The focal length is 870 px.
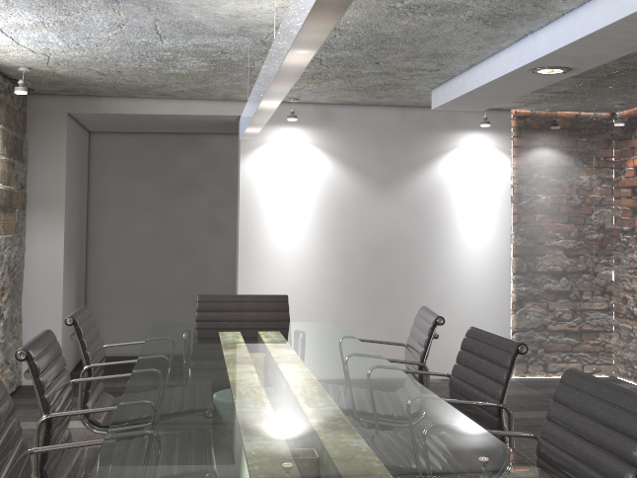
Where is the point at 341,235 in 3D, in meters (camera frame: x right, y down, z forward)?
(0.18, -0.03, 6.83)

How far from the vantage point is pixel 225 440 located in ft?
6.65

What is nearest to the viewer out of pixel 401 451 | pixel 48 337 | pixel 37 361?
pixel 401 451

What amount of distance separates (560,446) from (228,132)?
242 inches

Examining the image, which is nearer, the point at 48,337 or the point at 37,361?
the point at 37,361

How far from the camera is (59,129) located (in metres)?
6.52

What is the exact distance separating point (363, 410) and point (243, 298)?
2.25 m

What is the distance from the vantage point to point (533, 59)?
4.19 meters

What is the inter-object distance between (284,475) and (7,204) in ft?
15.0

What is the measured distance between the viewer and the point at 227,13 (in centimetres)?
390

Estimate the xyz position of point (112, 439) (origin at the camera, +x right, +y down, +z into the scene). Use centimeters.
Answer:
(-47, 46, 203)

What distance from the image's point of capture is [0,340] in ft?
18.8

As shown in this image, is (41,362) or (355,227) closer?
(41,362)

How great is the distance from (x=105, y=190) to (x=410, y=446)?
635 cm

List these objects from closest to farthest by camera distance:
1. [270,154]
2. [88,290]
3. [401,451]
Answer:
1. [401,451]
2. [270,154]
3. [88,290]

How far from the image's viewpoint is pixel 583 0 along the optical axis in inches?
141

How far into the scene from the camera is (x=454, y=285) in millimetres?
6959

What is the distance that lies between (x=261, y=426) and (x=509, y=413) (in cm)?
93

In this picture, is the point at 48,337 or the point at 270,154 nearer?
the point at 48,337

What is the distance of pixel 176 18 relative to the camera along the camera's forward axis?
4.01 meters

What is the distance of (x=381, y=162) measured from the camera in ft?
22.5

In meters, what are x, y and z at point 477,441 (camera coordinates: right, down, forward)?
(0.37, 0.47, 2.04)

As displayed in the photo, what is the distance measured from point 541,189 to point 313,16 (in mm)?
4912
